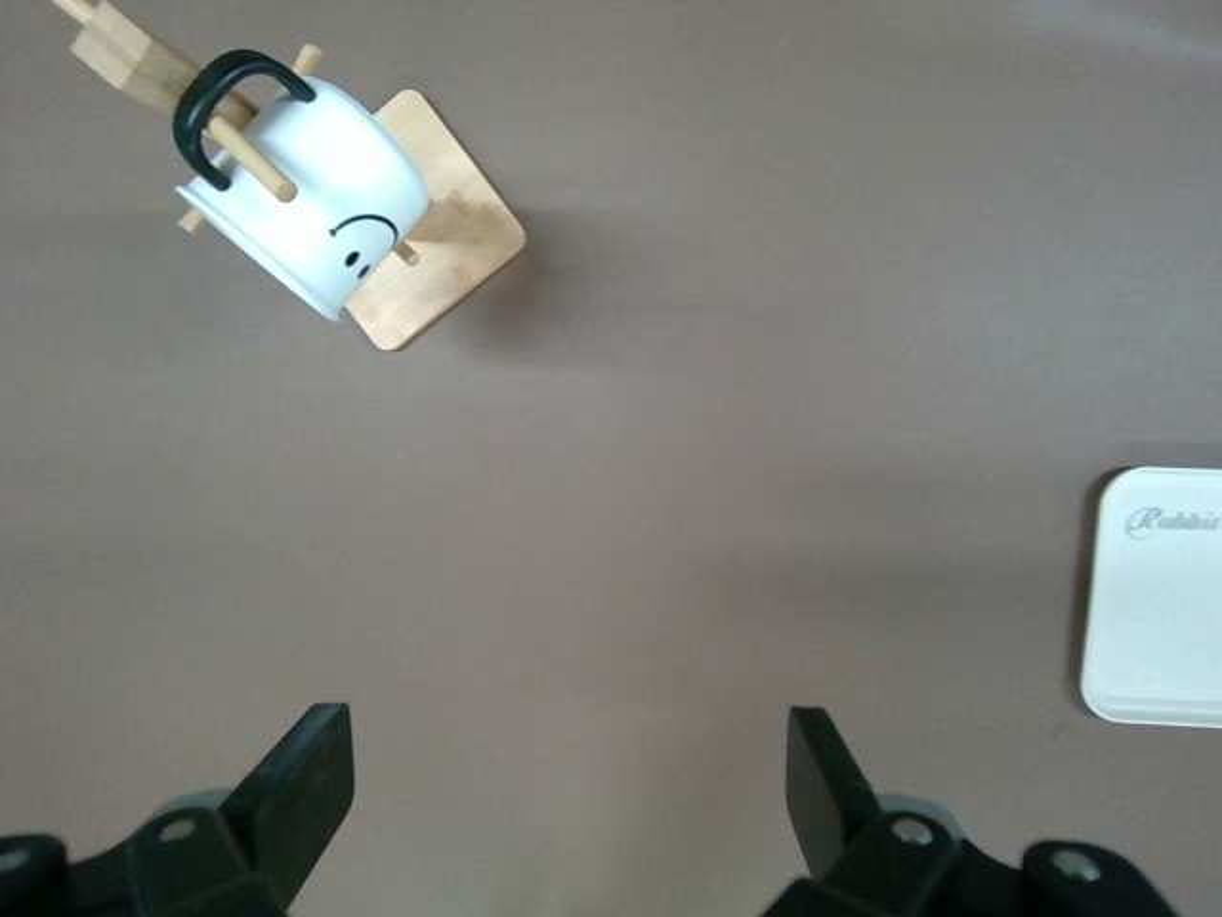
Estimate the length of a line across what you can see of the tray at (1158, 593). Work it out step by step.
Actual span ≈ 22.5 cm
Edges: (1149, 467), (1149, 725)
Span in pixels = 725 - 467 = 258 px
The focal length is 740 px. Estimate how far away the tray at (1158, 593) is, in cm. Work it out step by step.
Depth = focal length × actual span / span in pixels = 740 × 22.5 / 258 = 64.5 cm
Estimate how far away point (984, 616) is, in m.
0.638
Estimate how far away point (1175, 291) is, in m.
0.600
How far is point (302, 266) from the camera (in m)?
0.354
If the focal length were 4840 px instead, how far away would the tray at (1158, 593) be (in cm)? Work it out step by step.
Depth = focal length × actual span / span in pixels = 4840 × 22.5 / 258 = 422.1 cm
